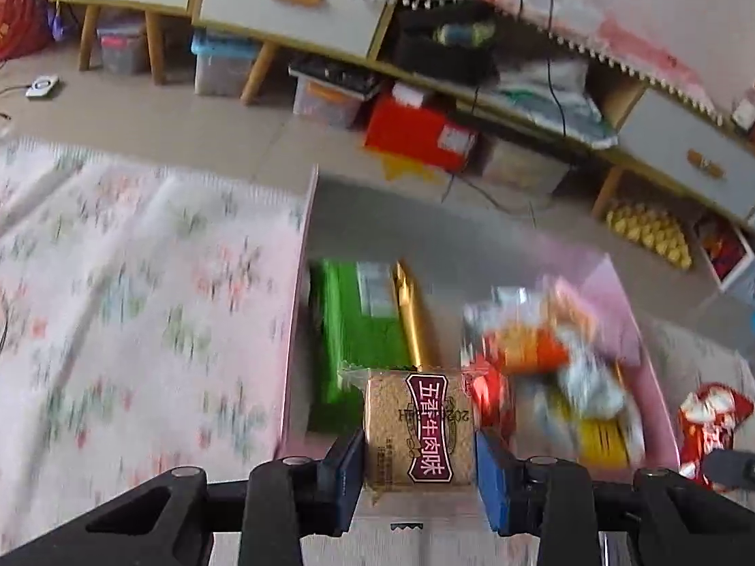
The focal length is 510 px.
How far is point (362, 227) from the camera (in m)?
0.353
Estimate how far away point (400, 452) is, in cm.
13.7
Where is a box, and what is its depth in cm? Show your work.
Position in the image: (417, 133)
Endpoints: (371, 118), (468, 153)
Size in pixels = sqrt((468 - 371)**2 + (153 - 118)**2) = 103 px
Real size ~ 21.5 cm
Distance = focal length * real size / size in pixels = 510 * 21.5 / 103 = 106.5 cm
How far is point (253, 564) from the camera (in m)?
0.065
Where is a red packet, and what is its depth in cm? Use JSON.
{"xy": [716, 410], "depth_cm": 24.4}
